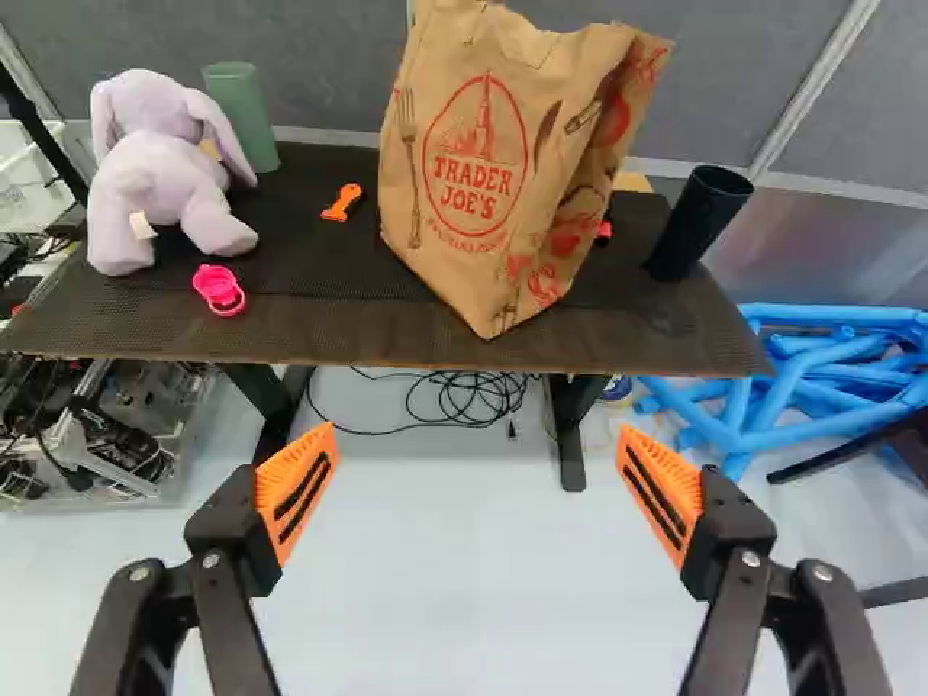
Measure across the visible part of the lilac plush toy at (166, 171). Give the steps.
Physical span ≈ 21.8 cm
Opposite edges: (96, 173), (251, 169)
Span in the image = √((251 − 96)² + (173 − 169)²) = 155 px
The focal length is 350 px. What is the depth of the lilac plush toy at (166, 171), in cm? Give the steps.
Depth = focal length × physical span / span in the image = 350 × 21.8 / 155 = 49.2 cm
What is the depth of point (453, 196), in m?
0.490
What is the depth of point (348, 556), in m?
0.882
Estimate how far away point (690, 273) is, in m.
0.632
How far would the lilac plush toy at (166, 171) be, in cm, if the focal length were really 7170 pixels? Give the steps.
Depth = focal length × physical span / span in the image = 7170 × 21.8 / 155 = 1008.4 cm
